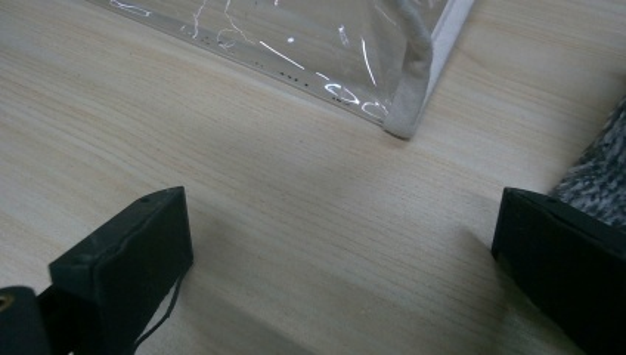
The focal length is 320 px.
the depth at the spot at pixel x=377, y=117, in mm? roughly 120 millimetres
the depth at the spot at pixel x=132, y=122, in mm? roughly 120 millimetres
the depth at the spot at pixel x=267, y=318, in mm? roughly 88 millimetres
